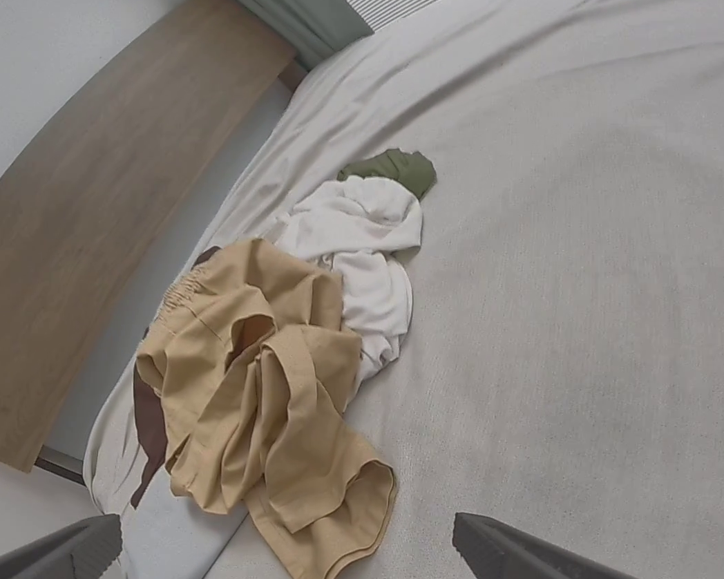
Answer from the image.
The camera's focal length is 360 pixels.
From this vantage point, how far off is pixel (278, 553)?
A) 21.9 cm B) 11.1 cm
A)

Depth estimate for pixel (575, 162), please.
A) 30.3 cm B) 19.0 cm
A)

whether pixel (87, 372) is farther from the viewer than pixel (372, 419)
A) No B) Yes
B)

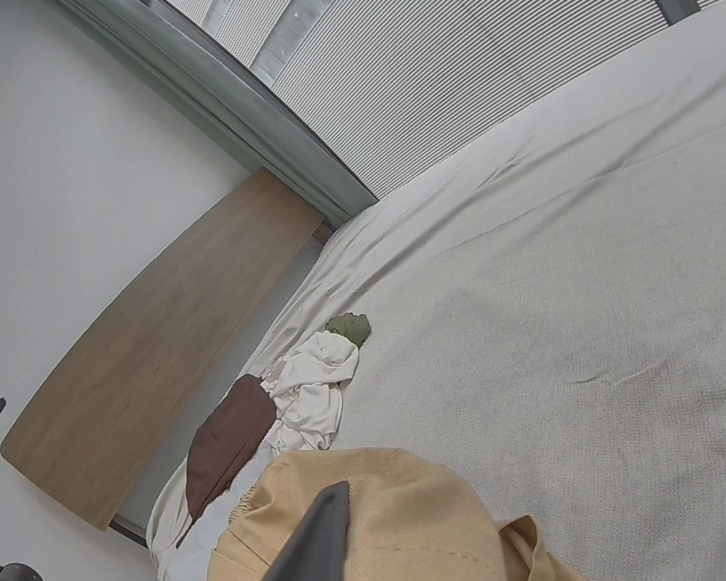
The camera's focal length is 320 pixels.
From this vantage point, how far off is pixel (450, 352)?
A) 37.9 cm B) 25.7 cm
A)

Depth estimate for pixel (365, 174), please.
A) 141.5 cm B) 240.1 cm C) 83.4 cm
A)

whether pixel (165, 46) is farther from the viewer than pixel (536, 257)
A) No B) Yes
B)

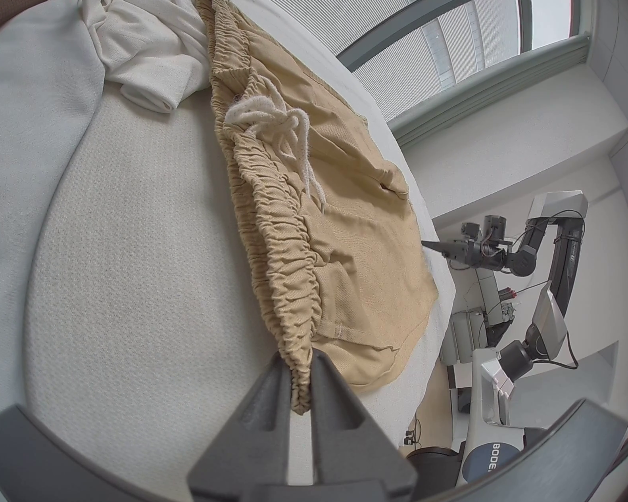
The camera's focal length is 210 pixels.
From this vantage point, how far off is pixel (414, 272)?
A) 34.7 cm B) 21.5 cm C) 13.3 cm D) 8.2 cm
A)

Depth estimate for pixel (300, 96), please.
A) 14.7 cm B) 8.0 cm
A)

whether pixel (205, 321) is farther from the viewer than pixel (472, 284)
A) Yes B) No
B)

